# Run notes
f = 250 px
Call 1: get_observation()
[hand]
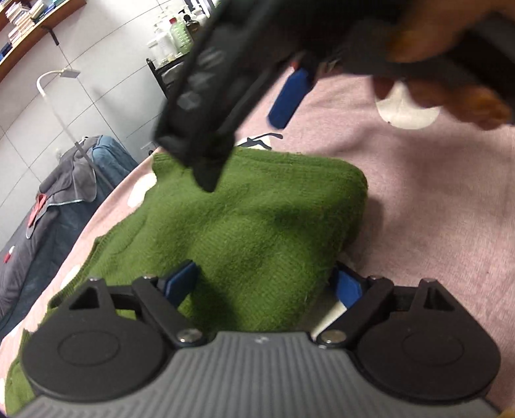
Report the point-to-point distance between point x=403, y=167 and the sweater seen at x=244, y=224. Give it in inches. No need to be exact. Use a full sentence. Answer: The 3D distance between point x=403, y=167 and the sweater seen at x=244, y=224 comes to 5 in.
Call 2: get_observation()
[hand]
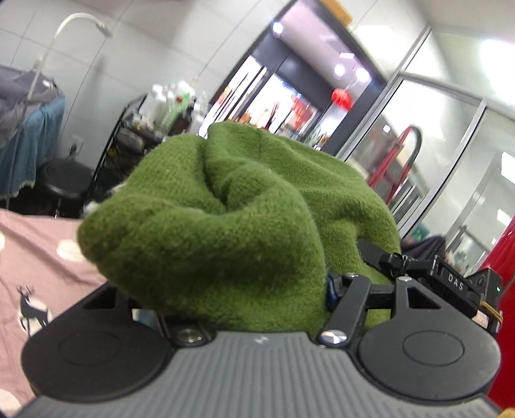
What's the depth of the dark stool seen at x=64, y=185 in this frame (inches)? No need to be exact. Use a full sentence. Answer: The distance between the lens and the dark stool seen at x=64, y=185 is 32 in.
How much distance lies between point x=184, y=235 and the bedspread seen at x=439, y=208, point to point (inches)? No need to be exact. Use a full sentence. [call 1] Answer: The direct distance between point x=184, y=235 and the bedspread seen at x=439, y=208 works out to 7 in.
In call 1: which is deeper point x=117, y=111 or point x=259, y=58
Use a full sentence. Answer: Comparing how far point x=117, y=111 and point x=259, y=58 are from the camera, the farther is point x=117, y=111.
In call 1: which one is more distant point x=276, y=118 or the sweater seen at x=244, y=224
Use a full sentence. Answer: In terms of distance to the camera, between point x=276, y=118 and the sweater seen at x=244, y=224 the larger belongs to point x=276, y=118.
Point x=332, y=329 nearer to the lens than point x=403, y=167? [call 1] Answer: yep
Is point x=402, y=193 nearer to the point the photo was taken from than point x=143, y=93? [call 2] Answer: nope
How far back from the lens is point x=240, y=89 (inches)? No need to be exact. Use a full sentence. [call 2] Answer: Measured from the camera, point x=240, y=89 is 157 in away.
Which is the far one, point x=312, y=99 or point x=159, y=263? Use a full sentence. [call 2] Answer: Of the two, point x=312, y=99 and point x=159, y=263, the farther is point x=312, y=99.
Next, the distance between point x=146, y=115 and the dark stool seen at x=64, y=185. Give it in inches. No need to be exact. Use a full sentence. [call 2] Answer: Taking depth into account, point x=146, y=115 and the dark stool seen at x=64, y=185 are 19 in apart.
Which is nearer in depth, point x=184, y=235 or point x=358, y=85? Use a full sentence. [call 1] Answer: In the comparison between point x=184, y=235 and point x=358, y=85, the closer to the camera is point x=184, y=235.
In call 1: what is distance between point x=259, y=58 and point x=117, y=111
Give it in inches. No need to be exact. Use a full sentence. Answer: Point x=117, y=111 lies at a distance from point x=259, y=58 of about 56 in.
